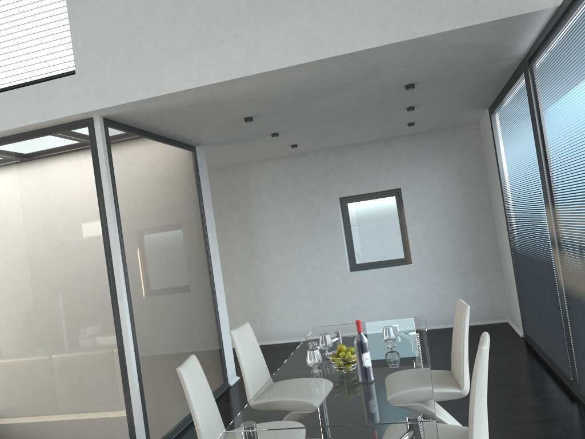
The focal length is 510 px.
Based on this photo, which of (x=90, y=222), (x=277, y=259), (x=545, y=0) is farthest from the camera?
(x=277, y=259)

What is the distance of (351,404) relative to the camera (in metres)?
2.39

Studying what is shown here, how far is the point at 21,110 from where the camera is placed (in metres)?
3.94

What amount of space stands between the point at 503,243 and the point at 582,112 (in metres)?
3.59

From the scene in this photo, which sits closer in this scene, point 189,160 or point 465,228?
point 189,160

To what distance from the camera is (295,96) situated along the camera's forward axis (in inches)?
166

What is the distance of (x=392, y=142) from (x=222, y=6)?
405cm

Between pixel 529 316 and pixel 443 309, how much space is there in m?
1.64

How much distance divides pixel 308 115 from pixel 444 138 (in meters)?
2.77

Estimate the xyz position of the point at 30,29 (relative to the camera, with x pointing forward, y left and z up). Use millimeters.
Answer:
(4109, 2124, 1540)

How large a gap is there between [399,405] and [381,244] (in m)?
5.16

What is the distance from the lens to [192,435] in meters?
4.30

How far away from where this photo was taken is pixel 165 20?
365cm

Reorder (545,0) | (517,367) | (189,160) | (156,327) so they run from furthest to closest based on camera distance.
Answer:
(189,160), (517,367), (156,327), (545,0)

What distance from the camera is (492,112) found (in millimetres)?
5757

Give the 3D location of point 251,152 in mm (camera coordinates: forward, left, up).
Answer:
(6645, 536, 873)

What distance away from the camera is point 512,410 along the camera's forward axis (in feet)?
12.7

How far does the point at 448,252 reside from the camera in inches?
273

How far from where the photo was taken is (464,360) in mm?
3164

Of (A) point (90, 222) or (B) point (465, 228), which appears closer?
(A) point (90, 222)

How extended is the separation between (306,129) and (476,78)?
1.89m

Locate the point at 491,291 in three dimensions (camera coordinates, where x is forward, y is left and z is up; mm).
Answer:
(6813, -2677, -964)

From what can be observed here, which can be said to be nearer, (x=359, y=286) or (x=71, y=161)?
(x=71, y=161)
